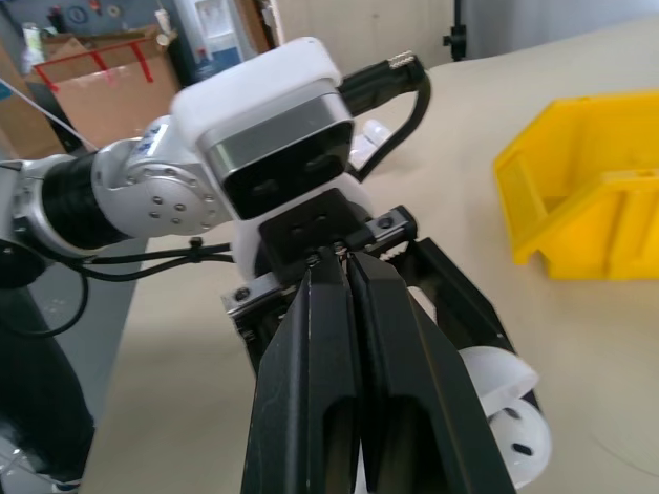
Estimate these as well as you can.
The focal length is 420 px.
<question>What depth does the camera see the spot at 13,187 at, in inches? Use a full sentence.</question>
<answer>Along the camera's viewing axis, the spot at 13,187 is 9.0in out.</answer>
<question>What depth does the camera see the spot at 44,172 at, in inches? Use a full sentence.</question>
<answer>Along the camera's viewing axis, the spot at 44,172 is 9.2in out.</answer>
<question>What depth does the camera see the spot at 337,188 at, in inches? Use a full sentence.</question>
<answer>Along the camera's viewing axis, the spot at 337,188 is 6.4in out.</answer>
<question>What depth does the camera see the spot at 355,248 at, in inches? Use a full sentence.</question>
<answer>Along the camera's viewing axis, the spot at 355,248 is 5.8in out.</answer>
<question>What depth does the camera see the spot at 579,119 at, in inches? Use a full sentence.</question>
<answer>Along the camera's viewing axis, the spot at 579,119 is 11.8in out.</answer>
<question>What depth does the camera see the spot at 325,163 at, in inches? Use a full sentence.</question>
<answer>Along the camera's viewing axis, the spot at 325,163 is 5.1in out.</answer>
